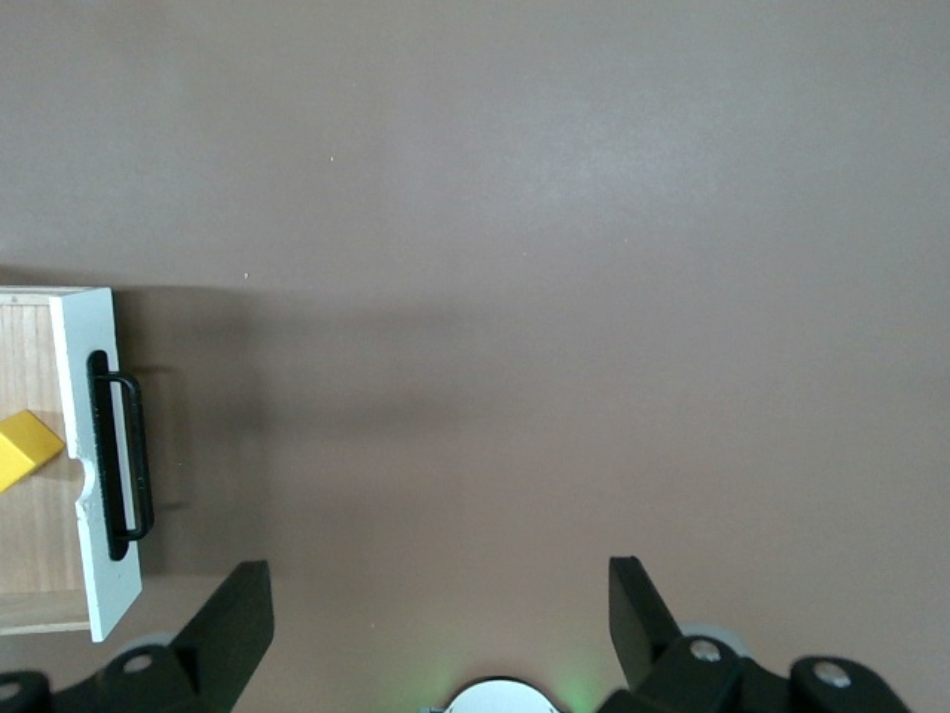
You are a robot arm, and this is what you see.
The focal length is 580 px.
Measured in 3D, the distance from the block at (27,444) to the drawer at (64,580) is 165 millimeters.
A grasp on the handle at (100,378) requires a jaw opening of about 44 millimeters.
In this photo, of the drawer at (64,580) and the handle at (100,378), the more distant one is the drawer.
